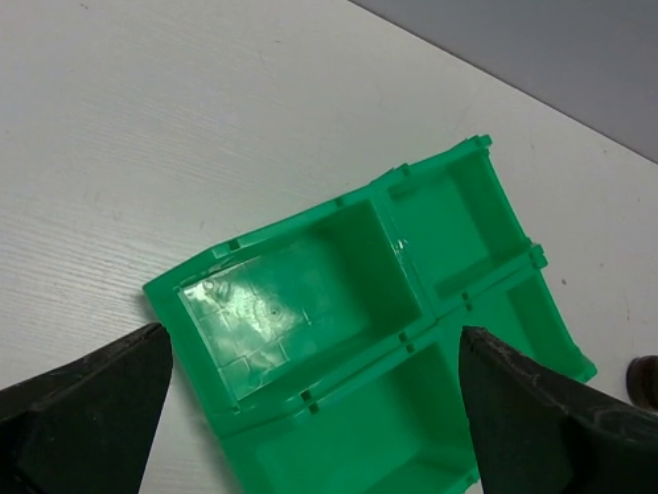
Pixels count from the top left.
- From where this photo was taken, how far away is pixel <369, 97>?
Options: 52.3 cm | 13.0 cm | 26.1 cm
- 52.3 cm
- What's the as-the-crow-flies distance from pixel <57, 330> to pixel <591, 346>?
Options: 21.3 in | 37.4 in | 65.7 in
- 21.3 in
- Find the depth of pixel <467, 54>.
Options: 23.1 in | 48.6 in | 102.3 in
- 23.1 in
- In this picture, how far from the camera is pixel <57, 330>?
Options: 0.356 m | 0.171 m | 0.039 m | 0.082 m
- 0.356 m
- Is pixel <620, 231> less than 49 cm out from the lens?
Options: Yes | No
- No
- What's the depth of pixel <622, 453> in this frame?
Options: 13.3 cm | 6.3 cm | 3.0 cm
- 6.3 cm
